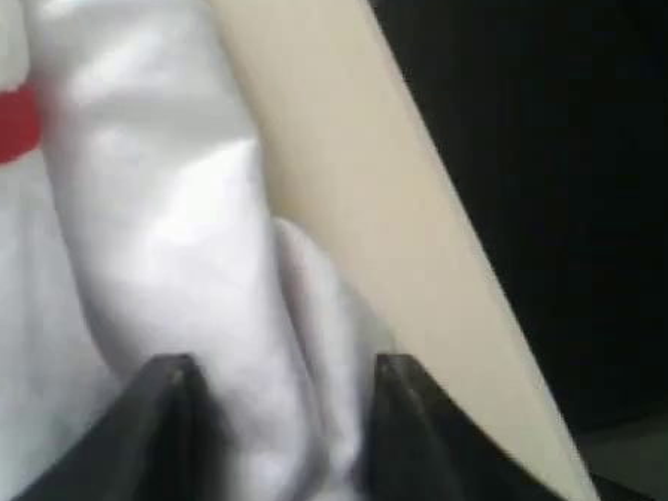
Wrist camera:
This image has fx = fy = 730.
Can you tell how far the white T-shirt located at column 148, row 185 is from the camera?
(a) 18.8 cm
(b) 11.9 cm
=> (b)
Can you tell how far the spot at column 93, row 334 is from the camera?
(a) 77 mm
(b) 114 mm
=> (b)
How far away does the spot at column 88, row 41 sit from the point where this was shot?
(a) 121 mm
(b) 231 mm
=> (a)
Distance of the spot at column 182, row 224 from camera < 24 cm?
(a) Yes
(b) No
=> (a)
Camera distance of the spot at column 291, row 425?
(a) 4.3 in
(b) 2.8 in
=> (a)
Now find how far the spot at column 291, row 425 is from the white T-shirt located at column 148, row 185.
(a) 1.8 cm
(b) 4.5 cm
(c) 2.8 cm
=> (b)
